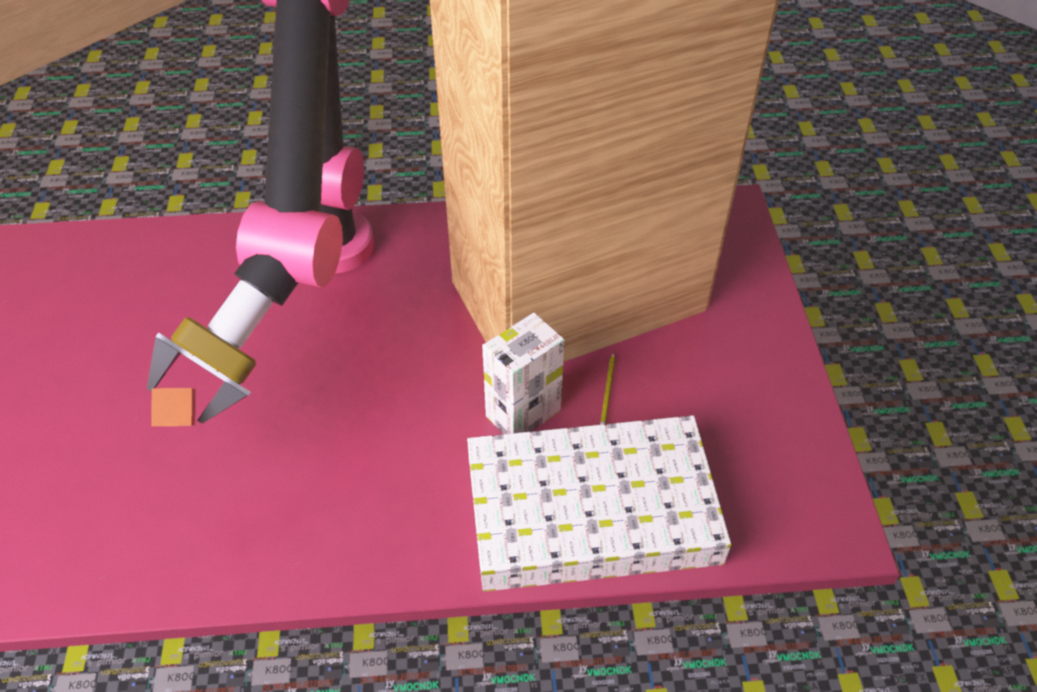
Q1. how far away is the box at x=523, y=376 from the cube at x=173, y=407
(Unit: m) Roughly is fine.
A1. approx 0.4m

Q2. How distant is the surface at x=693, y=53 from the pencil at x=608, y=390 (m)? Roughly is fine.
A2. They're about 0.5m apart.

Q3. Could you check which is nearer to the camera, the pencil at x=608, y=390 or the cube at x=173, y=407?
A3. The nearer one is the cube.

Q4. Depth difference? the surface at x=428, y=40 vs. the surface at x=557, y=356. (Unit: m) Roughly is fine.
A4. It's 2.2m deeper.

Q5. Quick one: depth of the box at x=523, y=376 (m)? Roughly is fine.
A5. It's about 1.2m away.

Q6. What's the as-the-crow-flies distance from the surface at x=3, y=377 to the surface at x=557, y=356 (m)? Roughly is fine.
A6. ~0.8m

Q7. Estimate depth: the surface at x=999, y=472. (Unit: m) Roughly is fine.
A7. 2.3m.

